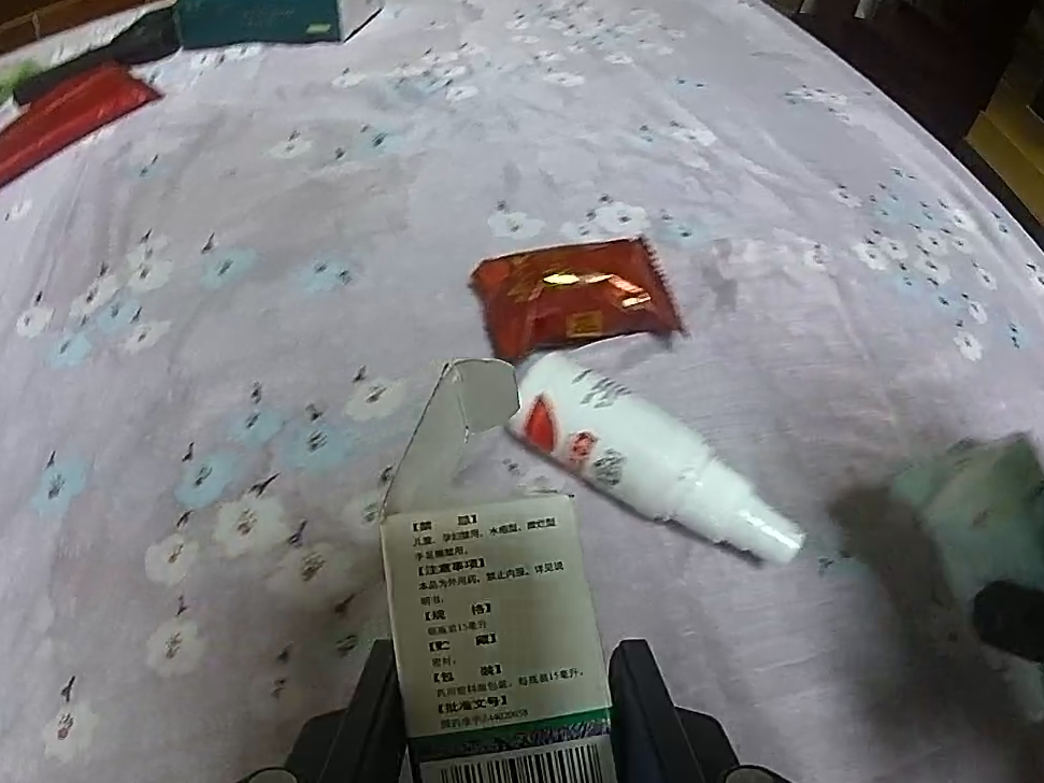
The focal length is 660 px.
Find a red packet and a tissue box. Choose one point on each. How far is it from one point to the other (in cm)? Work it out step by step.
Red packet: pixel (578, 294), depth ≈ 22.5 cm
Tissue box: pixel (274, 2), depth ≈ 36.3 cm
Offset across the image ≈ 34.6 cm
Depth offset = 36.3 - 22.5 = 13.8 cm
Straight-line distance = sqrt(offset across the image^2 + depth offset^2) = sqrt(34.6^2 + 13.8^2) = 37.3 cm
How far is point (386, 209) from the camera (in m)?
0.286
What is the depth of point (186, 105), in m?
0.347
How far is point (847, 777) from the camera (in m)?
0.167
